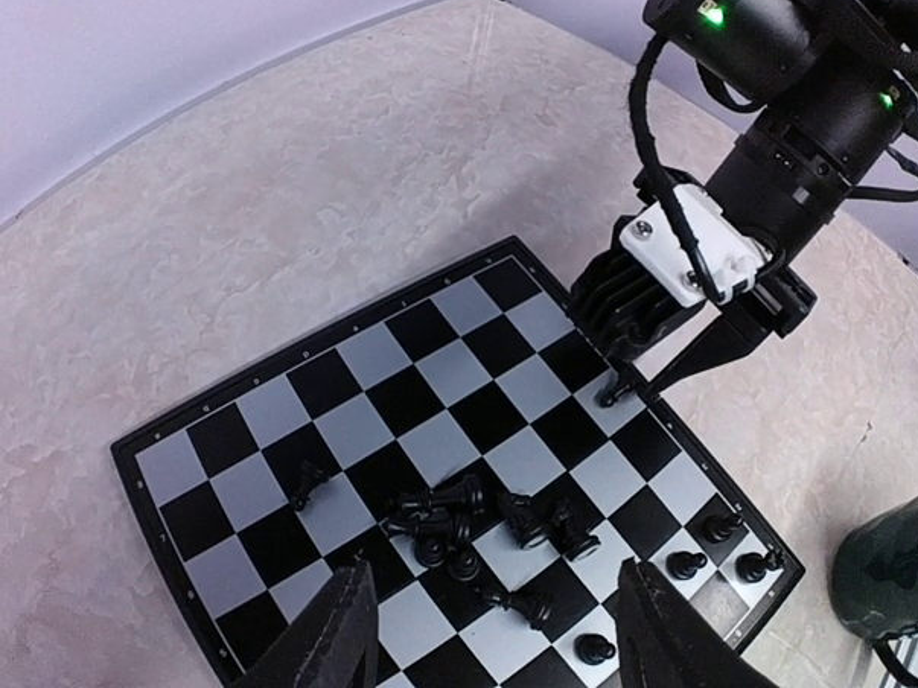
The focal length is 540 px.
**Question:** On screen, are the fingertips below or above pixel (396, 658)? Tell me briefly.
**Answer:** In the image, the fingertips are above pixel (396, 658).

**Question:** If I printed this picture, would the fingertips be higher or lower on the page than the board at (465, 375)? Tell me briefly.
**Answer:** In the picture, the fingertips appear lower than the board at (465, 375).

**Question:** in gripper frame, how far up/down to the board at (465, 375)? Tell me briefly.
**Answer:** It's 6.7cm down.

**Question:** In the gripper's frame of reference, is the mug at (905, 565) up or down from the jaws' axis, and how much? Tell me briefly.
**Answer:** It's 11.9cm down in the gripper's frame.

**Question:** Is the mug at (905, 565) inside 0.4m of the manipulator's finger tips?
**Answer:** Yes

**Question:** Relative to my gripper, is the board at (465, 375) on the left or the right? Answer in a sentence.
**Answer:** Relative to the gripper, the board at (465, 375) is on the left.

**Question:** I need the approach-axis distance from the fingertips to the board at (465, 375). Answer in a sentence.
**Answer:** The remaining forward travel before the fingers are even with the board at (465, 375) is 18.8cm.

